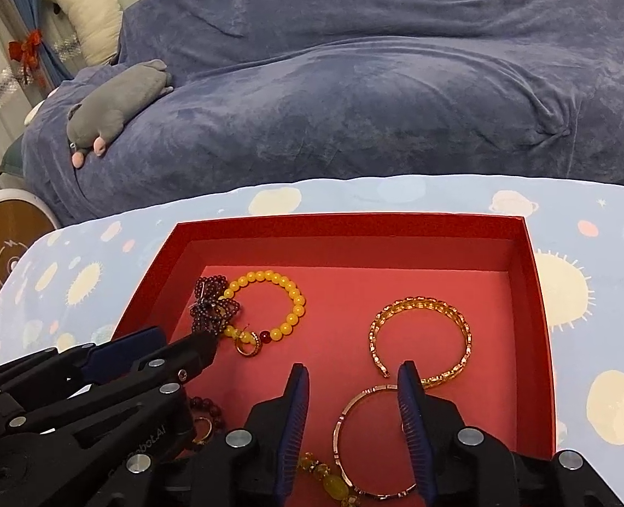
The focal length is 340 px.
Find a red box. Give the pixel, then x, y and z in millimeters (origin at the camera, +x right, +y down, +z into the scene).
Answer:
(351,227), at (24, -16, 205)

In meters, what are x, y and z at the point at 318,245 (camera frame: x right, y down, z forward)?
(0.004, -0.005, 0.225)

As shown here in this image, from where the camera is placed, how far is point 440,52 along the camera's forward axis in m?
0.638

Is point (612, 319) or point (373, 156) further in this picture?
point (373, 156)

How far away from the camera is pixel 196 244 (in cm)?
25.7

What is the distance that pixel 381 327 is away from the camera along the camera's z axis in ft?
0.636

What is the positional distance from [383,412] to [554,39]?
103.9 cm

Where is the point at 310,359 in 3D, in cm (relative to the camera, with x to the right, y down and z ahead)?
(-0.1, 6.2, 19.3)

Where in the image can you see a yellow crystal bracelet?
[334,487]

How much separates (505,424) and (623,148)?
74.9 cm

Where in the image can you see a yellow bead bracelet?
(291, 287)

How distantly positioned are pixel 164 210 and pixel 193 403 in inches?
10.10

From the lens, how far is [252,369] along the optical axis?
0.199m

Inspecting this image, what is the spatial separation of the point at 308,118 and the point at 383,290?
55.5 cm

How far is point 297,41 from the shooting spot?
0.922 metres

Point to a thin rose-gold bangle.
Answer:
(345, 426)

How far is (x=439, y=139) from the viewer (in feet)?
2.069

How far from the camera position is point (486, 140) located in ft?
1.980

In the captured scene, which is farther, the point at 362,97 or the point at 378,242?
the point at 362,97

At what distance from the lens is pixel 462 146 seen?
2.062ft

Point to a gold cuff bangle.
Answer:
[463, 328]

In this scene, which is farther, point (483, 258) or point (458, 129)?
point (458, 129)
